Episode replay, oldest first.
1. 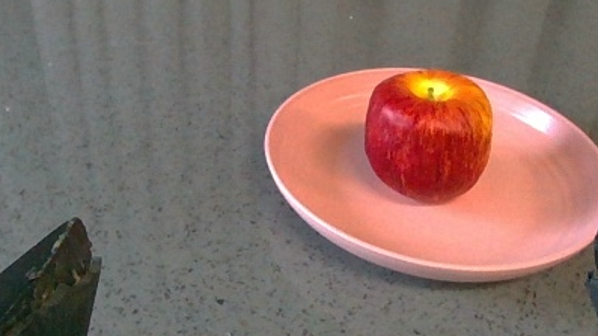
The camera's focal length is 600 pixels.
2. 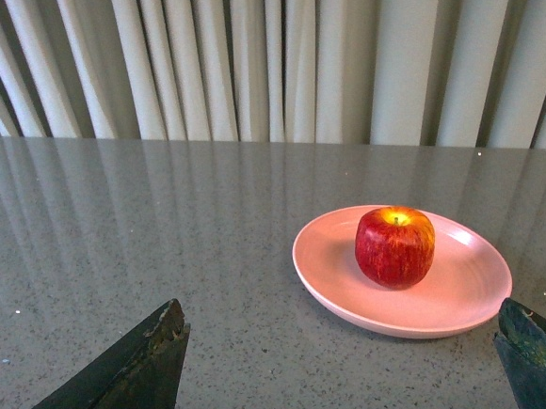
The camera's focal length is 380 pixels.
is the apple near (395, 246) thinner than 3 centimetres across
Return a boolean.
false
